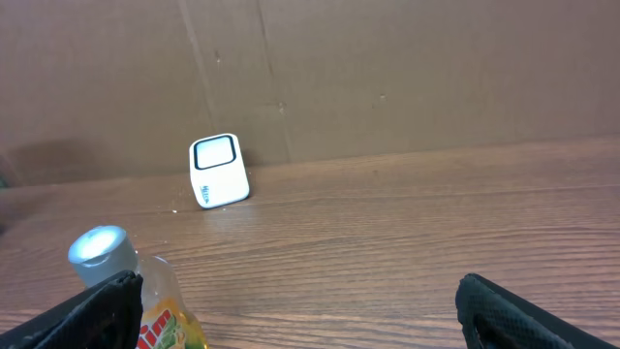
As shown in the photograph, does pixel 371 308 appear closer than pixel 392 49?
Yes

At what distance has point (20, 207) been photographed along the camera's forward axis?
0.680m

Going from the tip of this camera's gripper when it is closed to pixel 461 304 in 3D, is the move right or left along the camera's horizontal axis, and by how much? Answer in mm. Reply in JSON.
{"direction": "right", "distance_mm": 46}

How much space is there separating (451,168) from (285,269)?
13.24 inches

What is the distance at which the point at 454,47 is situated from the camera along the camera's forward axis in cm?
52.0

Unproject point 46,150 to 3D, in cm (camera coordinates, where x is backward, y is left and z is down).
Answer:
(-76.3, 64.0, -5.5)

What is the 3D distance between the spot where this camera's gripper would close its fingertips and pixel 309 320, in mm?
234

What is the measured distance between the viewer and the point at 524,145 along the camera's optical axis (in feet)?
1.837

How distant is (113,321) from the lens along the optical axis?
82 mm

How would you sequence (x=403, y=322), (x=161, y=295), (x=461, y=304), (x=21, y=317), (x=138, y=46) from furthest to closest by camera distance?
(x=138, y=46) > (x=21, y=317) > (x=403, y=322) > (x=161, y=295) > (x=461, y=304)

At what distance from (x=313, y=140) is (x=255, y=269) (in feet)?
1.060

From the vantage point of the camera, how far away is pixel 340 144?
2.073ft

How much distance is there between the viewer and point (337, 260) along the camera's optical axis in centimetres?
37.2

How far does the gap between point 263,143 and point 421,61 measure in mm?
340

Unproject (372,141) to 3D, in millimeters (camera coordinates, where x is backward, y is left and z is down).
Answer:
(-618, -128, -63)

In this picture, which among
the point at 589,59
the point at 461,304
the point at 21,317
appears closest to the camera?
the point at 461,304

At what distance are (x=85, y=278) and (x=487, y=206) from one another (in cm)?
43.9

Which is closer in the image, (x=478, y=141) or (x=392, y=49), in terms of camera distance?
(x=392, y=49)

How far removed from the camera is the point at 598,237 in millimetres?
337

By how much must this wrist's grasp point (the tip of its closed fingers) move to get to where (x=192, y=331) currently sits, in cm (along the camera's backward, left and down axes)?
(-15.4, 9.1, 9.1)

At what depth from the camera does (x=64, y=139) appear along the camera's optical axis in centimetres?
73.9

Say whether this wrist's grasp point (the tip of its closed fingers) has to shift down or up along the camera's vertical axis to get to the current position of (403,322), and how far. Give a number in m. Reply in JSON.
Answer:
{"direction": "down", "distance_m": 0.101}

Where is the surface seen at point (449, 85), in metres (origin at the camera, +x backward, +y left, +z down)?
(-0.549, -0.249, -0.153)

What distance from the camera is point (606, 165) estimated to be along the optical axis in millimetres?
463

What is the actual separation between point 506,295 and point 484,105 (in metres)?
0.568

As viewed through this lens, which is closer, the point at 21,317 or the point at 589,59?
the point at 21,317

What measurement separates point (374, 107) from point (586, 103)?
353 mm
